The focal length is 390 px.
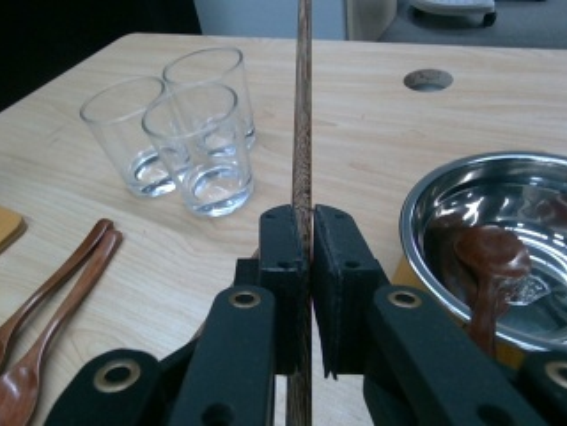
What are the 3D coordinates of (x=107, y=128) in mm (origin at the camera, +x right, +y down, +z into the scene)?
(-139, -67, 298)

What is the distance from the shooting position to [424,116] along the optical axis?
371 mm

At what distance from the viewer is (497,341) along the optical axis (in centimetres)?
16.6

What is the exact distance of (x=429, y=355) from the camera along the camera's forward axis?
0.057m

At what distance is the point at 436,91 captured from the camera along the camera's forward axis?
39.8 centimetres

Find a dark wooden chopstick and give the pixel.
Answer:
(303, 107)

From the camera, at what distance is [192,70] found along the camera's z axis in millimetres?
357

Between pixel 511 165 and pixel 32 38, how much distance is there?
1548 mm

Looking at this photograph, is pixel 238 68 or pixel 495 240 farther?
pixel 238 68

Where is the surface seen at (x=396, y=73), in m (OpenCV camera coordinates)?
(0.126, -0.156, 0.435)

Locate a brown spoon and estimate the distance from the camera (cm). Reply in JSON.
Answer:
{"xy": [491, 258], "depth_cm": 22.4}

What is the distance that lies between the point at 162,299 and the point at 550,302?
242 millimetres

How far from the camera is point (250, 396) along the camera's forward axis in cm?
4.9

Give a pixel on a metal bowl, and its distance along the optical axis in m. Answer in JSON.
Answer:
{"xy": [447, 189], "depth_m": 0.246}

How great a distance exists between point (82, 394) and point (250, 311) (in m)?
0.028

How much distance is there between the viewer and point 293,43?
53.8cm

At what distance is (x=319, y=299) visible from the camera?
0.087 metres

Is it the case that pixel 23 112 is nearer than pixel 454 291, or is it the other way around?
pixel 454 291

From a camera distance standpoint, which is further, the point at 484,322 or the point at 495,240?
the point at 495,240

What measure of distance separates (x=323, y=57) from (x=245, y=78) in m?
0.188
